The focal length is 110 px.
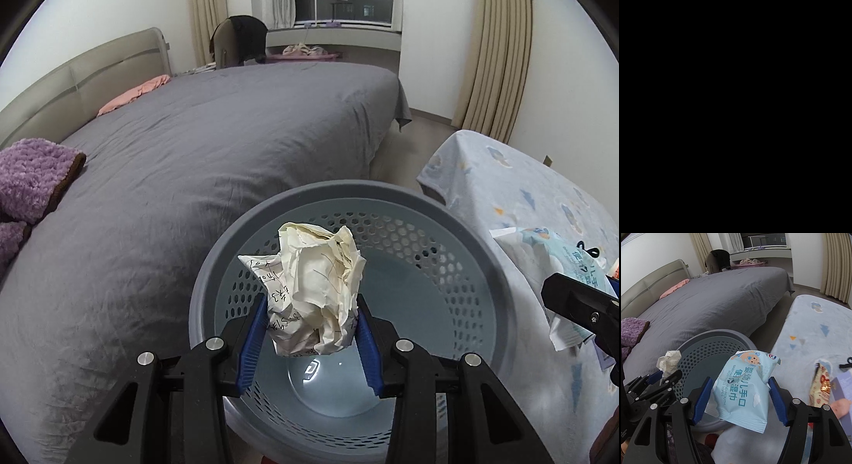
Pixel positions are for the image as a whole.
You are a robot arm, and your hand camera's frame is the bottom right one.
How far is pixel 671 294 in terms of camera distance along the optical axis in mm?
1288

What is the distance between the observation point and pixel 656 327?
18.58 inches

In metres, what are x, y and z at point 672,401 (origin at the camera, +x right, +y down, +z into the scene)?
(-0.089, 0.071, 0.119)

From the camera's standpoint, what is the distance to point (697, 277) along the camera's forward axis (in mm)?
1875

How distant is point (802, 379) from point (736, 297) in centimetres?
45.6

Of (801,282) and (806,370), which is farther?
(801,282)

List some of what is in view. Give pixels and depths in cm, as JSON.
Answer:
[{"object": "snack bag", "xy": [820, 384], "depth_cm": 14.2}, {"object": "light blue baby wipes packet", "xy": [744, 389], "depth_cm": 9.2}, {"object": "pale blue patterned cloth", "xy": [828, 325], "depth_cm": 24.5}, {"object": "paper ball", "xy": [669, 361], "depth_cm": 17.3}]

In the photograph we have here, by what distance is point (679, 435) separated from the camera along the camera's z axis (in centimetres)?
3.9

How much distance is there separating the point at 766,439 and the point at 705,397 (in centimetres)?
13.0

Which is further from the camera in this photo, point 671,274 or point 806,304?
point 671,274

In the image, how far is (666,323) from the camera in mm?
443

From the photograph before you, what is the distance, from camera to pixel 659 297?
61.16 inches

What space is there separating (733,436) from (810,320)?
358 mm

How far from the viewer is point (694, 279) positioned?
1.727 meters

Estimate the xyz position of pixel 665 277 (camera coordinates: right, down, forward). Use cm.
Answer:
(-139.6, -142.4, 146.5)

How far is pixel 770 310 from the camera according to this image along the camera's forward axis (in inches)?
29.95

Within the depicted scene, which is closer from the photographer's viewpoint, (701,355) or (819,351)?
(819,351)
